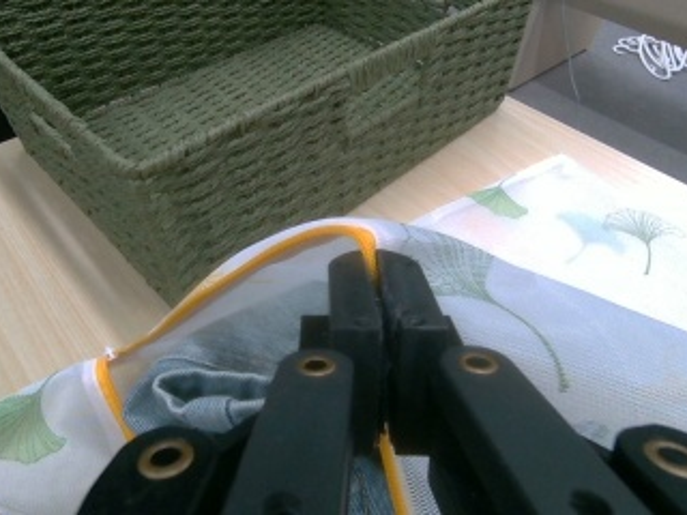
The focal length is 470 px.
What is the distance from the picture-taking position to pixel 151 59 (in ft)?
1.43

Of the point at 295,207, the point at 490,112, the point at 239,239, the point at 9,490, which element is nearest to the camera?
the point at 9,490

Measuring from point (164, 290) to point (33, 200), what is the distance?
0.16m

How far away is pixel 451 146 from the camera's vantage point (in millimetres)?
426

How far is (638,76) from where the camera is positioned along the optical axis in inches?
73.84

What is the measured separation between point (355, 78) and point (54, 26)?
26.3 cm

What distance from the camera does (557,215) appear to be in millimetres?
374

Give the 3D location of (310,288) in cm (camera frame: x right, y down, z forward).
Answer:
(-1.1, 1.0, 15.4)

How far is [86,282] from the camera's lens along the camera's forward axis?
0.31 meters

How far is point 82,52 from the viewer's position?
389mm

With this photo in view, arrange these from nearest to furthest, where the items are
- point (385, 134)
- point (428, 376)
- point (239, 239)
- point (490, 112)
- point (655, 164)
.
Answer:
point (428, 376) → point (239, 239) → point (385, 134) → point (490, 112) → point (655, 164)

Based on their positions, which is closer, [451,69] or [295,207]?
[295,207]

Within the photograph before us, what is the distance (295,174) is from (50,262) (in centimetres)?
18.7

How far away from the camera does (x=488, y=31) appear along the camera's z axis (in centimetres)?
37.4

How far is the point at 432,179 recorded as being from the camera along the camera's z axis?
0.40 m

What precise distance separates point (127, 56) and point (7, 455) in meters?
0.35

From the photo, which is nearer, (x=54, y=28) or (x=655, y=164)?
(x=54, y=28)

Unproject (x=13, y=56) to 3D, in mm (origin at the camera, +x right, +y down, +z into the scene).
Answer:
(-257, -157, 353)

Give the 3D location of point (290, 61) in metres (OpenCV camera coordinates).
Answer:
(-0.057, -0.214, 0.505)

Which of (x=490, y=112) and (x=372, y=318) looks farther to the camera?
(x=490, y=112)

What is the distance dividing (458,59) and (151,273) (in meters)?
0.28

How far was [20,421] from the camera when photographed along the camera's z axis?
23.1cm

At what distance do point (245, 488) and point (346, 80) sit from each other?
0.26m
